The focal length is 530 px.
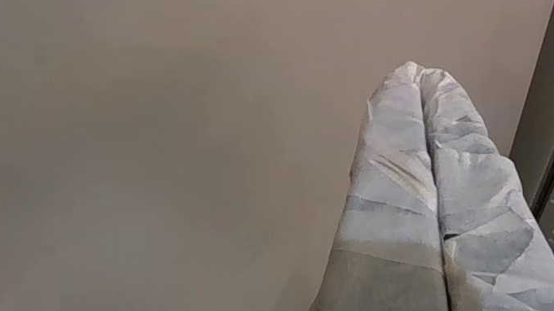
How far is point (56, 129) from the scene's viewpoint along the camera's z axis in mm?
216

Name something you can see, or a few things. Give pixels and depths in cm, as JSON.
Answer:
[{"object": "beige cabinet panel", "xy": [137, 101], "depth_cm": 22.6}]

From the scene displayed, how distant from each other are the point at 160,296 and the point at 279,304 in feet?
0.37

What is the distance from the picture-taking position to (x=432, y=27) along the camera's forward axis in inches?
11.73

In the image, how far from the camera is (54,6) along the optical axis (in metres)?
0.19

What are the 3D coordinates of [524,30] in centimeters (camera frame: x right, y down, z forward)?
(18.0, -9.0, 35.7)

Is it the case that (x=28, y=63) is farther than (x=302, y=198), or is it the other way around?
(x=302, y=198)

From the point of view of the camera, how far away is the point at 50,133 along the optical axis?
216mm

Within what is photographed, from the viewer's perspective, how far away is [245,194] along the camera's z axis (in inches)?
11.84

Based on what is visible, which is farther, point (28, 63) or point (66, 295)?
point (66, 295)

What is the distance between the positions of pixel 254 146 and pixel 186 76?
0.209 feet

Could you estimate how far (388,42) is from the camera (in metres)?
0.28

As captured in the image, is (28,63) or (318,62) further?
(318,62)

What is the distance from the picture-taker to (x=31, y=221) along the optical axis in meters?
0.24

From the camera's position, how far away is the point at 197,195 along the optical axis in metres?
0.28

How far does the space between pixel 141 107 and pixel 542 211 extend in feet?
1.49

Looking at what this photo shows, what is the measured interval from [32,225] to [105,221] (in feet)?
0.10

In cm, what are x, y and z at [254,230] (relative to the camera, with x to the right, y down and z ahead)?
(-1.0, 4.4, 32.5)
